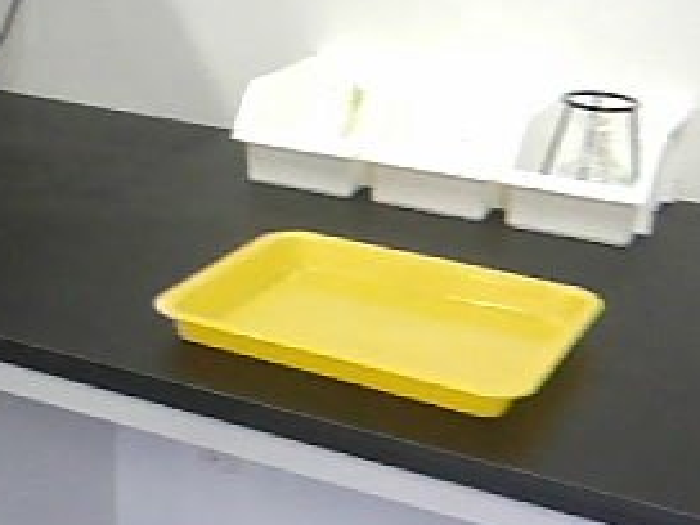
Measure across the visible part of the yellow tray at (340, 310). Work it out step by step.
Real span ≈ 32.8 cm
Edges: (192, 278), (559, 358)
Span in pixels = √((559 − 192)² + (358 − 278)²) = 376 px
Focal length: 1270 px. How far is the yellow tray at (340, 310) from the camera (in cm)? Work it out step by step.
Depth = focal length × real span ÷ span in pixels = 1270 × 32.8 ÷ 376 = 110.8 cm
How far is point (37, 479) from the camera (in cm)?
142.8
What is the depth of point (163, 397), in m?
1.033
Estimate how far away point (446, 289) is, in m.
1.183
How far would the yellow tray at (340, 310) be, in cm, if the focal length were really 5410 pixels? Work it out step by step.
Depth = focal length × real span ÷ span in pixels = 5410 × 32.8 ÷ 376 = 471.9 cm
